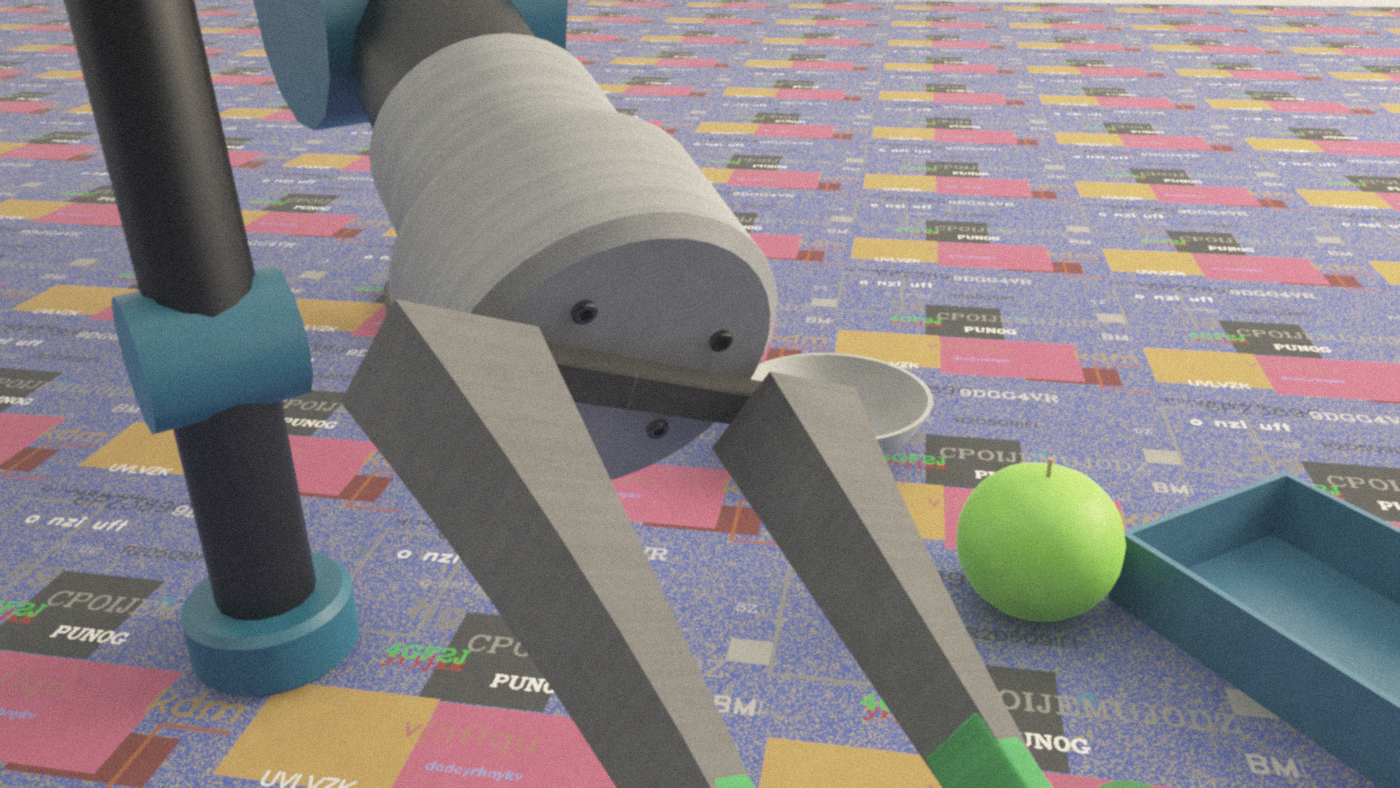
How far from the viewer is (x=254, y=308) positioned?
49.3cm

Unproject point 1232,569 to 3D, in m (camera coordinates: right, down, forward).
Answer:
(0.291, 0.096, 0.631)

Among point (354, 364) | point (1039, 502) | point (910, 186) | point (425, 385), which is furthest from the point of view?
point (910, 186)

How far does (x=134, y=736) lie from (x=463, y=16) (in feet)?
1.35

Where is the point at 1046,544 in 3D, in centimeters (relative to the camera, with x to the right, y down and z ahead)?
(16.7, 7.2, 55.4)

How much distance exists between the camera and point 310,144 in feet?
4.98

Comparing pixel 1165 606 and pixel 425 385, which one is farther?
pixel 1165 606

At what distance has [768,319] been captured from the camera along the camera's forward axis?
23.4 cm

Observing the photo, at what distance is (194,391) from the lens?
0.48 meters

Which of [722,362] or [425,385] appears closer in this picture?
[425,385]

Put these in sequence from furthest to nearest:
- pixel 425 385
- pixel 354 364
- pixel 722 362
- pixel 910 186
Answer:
pixel 910 186, pixel 354 364, pixel 722 362, pixel 425 385

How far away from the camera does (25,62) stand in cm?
208.5

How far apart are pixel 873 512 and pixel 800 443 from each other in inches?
0.80

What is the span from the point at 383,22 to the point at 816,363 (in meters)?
0.56

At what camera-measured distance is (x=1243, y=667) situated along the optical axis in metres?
0.54

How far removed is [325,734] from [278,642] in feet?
0.16

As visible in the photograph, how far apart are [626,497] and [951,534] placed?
0.20 metres

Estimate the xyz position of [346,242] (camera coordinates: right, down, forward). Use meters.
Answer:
(-0.355, -0.152, 1.156)

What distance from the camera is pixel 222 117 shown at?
1.67 m

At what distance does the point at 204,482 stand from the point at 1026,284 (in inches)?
29.18

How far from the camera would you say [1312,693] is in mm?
511

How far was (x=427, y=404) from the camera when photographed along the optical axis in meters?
0.18

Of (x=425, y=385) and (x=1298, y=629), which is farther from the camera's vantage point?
(x=1298, y=629)
